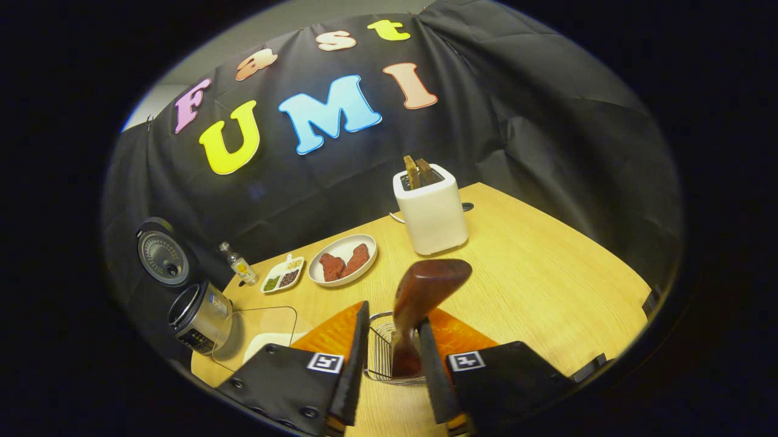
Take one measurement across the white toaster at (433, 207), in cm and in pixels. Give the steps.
Actual span ≈ 10.9 cm
Endpoints: (403, 216), (459, 200)
Span in the image = √((459 − 403)² + (216 − 200)²) = 58 px
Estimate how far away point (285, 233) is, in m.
0.768
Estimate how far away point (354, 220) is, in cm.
82.4
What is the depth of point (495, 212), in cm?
44.2
